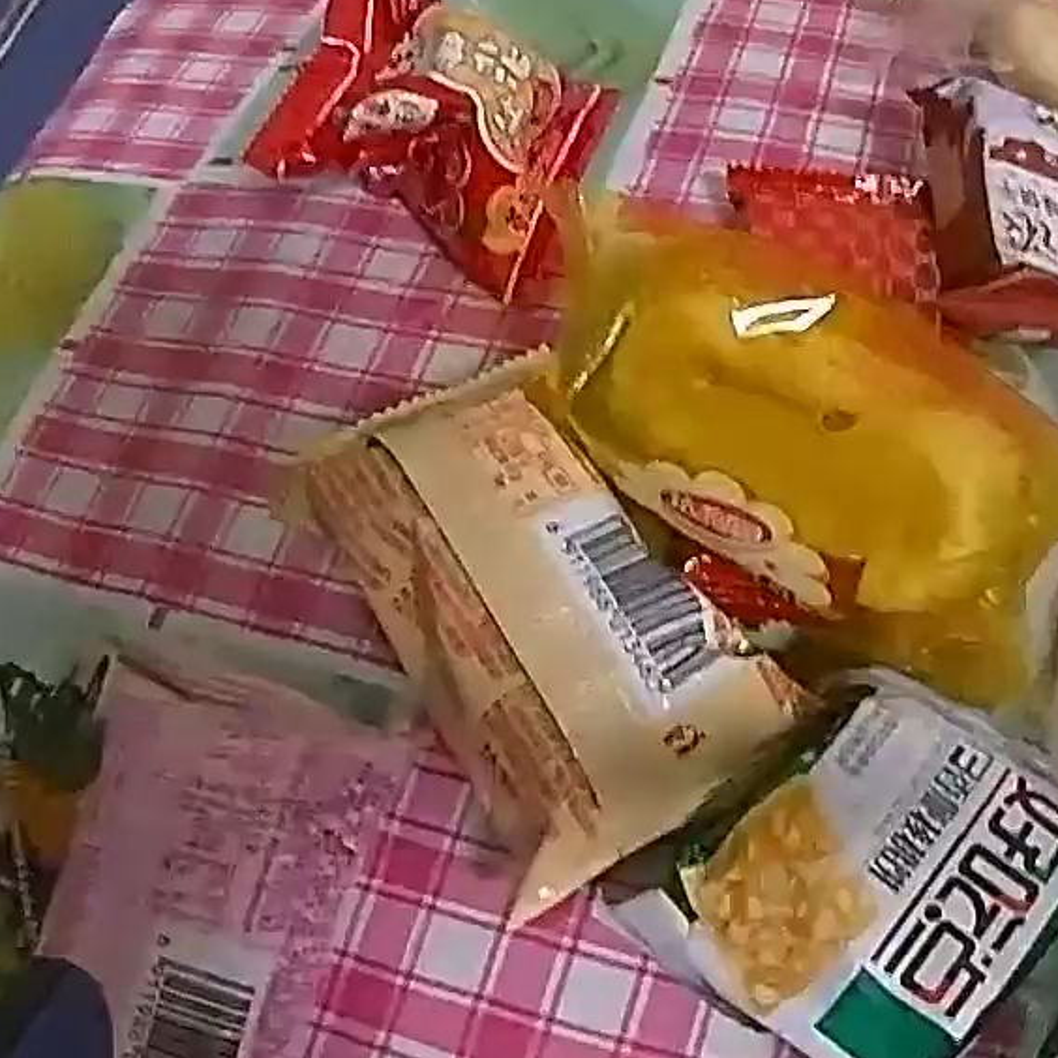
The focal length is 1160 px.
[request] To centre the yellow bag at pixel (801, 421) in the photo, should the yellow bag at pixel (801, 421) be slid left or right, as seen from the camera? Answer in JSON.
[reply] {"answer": "left"}
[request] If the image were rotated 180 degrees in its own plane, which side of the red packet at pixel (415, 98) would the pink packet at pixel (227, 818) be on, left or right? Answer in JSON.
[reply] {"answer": "right"}
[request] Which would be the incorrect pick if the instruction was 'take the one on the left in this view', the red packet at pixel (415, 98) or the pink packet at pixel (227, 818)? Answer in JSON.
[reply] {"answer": "the red packet"}
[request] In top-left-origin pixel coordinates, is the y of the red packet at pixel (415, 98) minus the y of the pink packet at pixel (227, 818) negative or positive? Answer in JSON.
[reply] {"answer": "negative"}
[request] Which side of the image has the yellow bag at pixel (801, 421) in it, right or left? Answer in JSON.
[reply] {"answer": "right"}
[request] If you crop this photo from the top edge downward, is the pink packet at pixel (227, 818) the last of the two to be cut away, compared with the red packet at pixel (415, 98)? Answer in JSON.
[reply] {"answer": "yes"}
